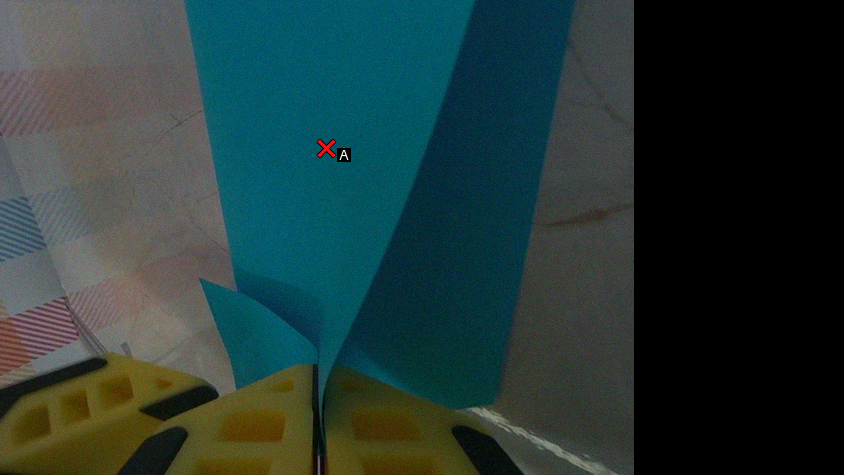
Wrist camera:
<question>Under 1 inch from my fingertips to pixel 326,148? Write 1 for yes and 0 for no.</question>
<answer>0</answer>
